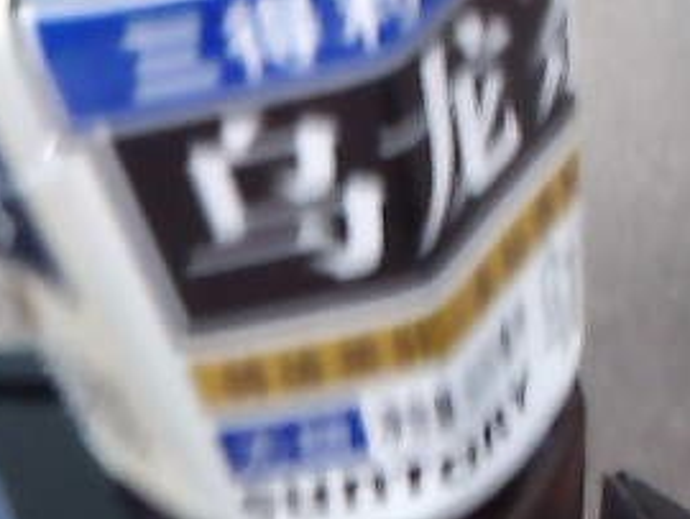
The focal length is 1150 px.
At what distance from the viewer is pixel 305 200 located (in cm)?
9.1

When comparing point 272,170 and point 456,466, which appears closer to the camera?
point 272,170

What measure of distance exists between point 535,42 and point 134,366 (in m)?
0.045

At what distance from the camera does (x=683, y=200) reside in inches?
11.25

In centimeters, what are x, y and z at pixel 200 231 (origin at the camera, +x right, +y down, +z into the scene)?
(-1.1, -0.2, 9.1)

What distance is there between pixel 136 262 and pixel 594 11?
27.9 cm

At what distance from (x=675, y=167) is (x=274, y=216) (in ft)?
0.727

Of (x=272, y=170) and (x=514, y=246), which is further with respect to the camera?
(x=514, y=246)

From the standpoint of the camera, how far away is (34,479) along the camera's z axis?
0.256 metres

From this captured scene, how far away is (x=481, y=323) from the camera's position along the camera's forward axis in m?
0.109

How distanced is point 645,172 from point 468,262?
0.203 meters

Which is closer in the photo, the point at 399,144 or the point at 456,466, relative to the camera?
the point at 399,144

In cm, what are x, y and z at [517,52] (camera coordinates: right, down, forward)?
(1.4, -1.7, 9.7)

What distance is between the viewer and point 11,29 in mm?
79

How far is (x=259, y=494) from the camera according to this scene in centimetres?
11.3

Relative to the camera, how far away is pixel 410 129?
90 mm

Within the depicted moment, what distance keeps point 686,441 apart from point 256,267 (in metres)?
0.167

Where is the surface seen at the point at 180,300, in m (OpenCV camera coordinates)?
(-0.014, 0.003, 0.096)

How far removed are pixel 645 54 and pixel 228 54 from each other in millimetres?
267

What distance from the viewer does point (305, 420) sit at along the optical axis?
10.7 cm

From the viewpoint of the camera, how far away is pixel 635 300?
0.267 metres
